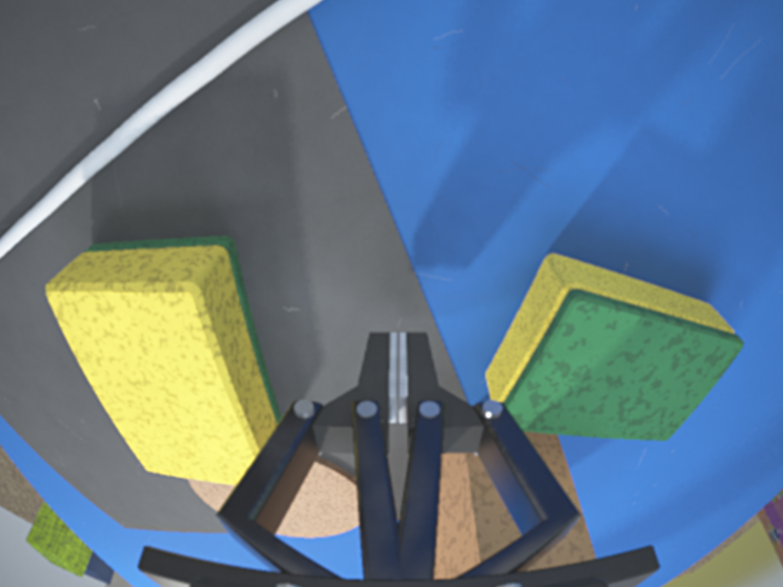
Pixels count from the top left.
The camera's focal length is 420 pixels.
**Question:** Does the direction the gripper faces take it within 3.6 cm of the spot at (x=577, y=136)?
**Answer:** no

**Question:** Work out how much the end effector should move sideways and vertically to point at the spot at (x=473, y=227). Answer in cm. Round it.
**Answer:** right 2 cm and up 3 cm

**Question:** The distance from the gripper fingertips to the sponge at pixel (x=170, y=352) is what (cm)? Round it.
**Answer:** 7 cm

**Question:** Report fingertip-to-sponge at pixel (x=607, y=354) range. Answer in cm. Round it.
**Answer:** 6 cm

